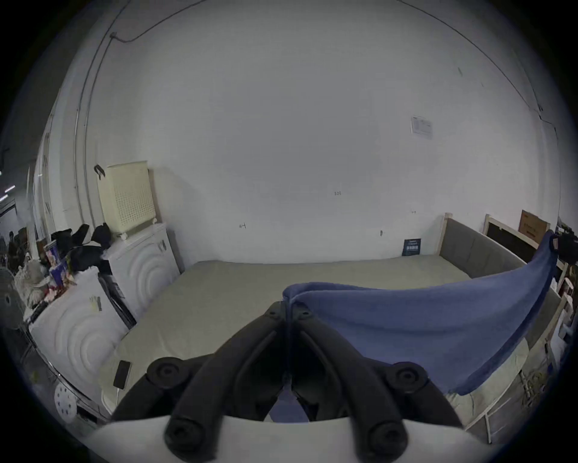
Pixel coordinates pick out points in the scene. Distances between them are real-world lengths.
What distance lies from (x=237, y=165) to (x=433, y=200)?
1.440 meters

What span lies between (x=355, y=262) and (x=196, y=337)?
3.465 feet

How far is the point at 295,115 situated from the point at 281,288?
103.0cm

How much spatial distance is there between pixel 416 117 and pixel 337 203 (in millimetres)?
890

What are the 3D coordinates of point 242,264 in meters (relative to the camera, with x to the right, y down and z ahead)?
(-0.333, 0.228, 1.180)

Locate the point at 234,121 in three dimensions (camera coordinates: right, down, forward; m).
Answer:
(-0.350, -0.713, 0.915)

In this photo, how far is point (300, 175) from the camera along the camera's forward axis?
1019 millimetres

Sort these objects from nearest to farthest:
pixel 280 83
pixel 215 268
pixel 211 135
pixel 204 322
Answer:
pixel 204 322 < pixel 280 83 < pixel 211 135 < pixel 215 268

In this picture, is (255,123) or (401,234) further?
(401,234)

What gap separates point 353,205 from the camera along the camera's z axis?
105.9cm

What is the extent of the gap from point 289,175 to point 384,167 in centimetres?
62.7

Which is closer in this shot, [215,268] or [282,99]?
[282,99]

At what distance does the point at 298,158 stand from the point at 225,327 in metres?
0.997

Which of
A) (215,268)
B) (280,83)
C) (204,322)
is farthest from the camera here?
(215,268)

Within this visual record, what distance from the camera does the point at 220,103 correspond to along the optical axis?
86.6 cm

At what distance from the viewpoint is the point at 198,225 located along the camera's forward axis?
1.177 m

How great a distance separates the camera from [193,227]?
118.4cm

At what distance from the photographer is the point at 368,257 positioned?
3.849ft

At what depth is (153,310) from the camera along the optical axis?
26.58 inches

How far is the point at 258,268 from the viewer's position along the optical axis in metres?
1.120

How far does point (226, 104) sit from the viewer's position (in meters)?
0.870

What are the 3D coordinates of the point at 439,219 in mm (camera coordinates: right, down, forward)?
(1217, -101, 1029)

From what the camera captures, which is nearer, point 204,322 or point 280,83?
point 204,322
